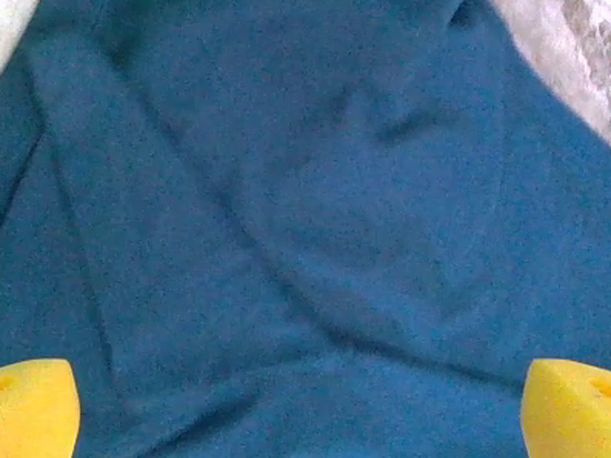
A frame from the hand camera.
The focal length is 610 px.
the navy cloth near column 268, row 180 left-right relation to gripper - Left
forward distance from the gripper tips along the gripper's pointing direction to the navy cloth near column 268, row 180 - 8 inches
